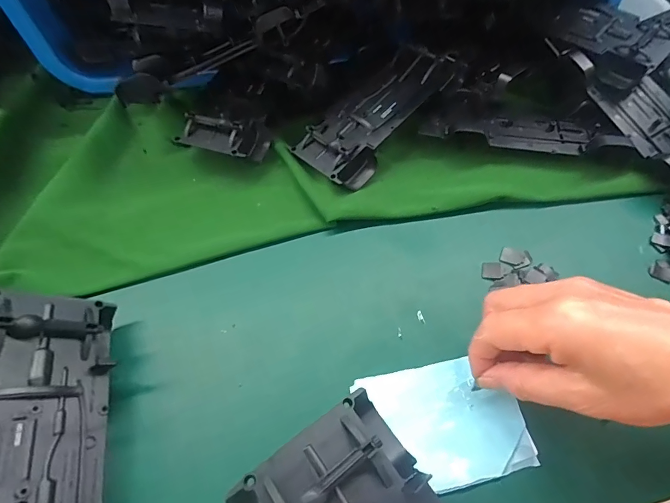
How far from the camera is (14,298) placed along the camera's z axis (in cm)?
24.3

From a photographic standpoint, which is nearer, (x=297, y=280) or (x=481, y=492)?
(x=481, y=492)

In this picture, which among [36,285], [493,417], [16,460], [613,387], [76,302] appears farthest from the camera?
[36,285]

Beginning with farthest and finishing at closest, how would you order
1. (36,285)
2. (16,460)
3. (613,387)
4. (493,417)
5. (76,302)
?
(36,285)
(76,302)
(493,417)
(16,460)
(613,387)

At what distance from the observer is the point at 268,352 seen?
0.271 m

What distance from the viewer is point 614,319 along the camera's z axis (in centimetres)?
16.6

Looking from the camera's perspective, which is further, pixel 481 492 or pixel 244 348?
pixel 244 348

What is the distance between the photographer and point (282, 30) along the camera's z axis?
342 millimetres

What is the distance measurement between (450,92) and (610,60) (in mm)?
145

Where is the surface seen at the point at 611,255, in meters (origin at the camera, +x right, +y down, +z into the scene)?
(0.227, 0.003, 0.294)

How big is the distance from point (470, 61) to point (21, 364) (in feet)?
1.355

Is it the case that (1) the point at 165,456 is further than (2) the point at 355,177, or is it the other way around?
(2) the point at 355,177

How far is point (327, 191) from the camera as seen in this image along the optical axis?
0.331 metres

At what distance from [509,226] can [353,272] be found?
5.35 inches

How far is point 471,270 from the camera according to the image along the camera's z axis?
0.294m

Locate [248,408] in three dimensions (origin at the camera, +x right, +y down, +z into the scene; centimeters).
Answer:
(-5.5, 10.1, 25.6)

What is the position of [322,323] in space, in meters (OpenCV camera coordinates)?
(-0.008, 0.052, 0.281)

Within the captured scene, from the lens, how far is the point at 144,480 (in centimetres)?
24.2

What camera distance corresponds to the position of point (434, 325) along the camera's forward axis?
0.272m

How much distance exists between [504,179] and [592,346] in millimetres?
207

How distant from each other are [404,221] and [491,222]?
7.3 cm

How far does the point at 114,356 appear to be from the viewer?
0.922 ft
